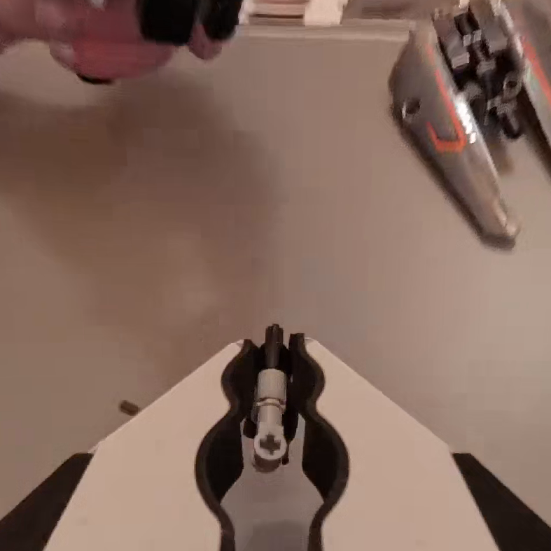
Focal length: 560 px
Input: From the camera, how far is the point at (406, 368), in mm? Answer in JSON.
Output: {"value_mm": 217}
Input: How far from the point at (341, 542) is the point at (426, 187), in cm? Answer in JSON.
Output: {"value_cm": 20.8}
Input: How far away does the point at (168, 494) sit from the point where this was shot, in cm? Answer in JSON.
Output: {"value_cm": 8.0}
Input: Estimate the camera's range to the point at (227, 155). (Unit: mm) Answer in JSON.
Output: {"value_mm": 297}
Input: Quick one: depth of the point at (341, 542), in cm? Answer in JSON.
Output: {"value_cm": 7.2}
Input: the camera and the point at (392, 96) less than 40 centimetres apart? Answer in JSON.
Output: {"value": true}
